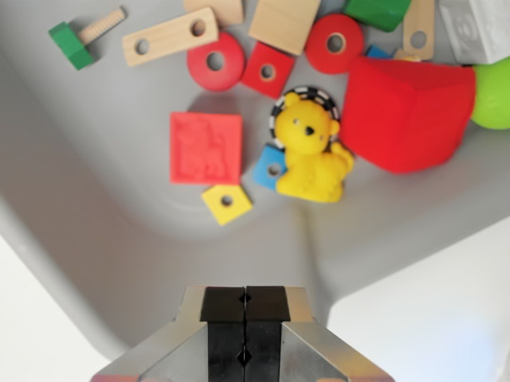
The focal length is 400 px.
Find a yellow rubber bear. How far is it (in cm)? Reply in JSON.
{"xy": [312, 151], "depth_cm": 33.6}
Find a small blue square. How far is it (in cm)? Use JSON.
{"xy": [269, 167], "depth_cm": 36.8}
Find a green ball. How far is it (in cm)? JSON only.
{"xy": [494, 91], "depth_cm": 30.1}
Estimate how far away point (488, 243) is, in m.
0.401
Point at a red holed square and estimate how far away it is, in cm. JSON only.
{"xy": [268, 70], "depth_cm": 34.5}
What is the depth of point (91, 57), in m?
0.325
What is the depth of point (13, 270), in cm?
40.0
